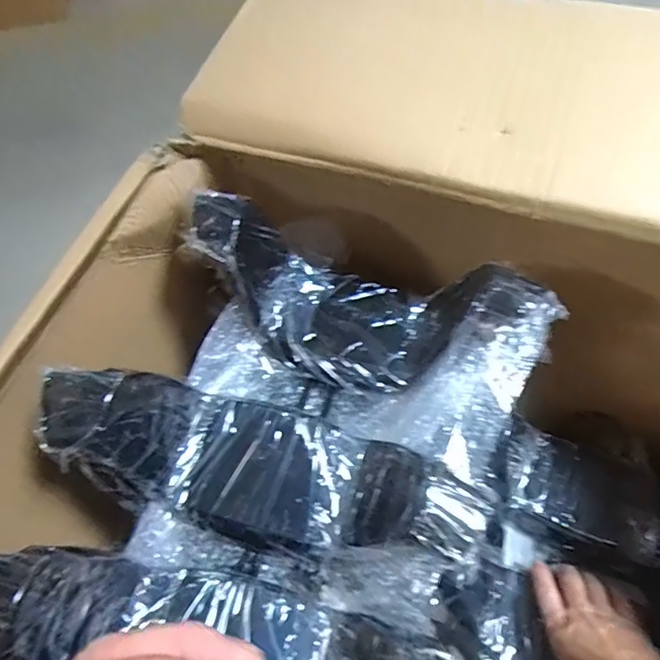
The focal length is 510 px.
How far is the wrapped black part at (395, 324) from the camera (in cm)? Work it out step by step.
Edge pixels: (186, 245), (547, 344)
True size ≈ 33.0 cm
Size in the image = √((547 - 186)² + (344 - 245)²) = 374 px
Distance from the camera = focal length × true size / size in the image = 510 × 33.0 / 374 = 45.0 cm
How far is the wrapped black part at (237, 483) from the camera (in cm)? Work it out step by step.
Edge pixels: (39, 399), (475, 543)
True size ≈ 33.7 cm
Size in the image = √((475 - 39)² + (543 - 399)²) = 459 px
Distance from the camera = focal length × true size / size in the image = 510 × 33.7 / 459 = 37.4 cm
